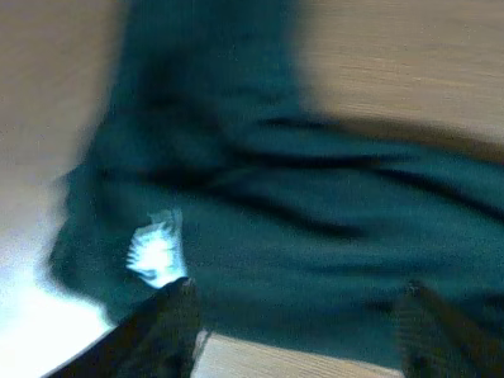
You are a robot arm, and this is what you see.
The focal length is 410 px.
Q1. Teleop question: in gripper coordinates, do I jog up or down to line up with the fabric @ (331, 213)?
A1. down

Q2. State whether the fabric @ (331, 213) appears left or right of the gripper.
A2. right

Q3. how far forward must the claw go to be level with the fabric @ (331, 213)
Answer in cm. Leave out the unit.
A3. 12.3

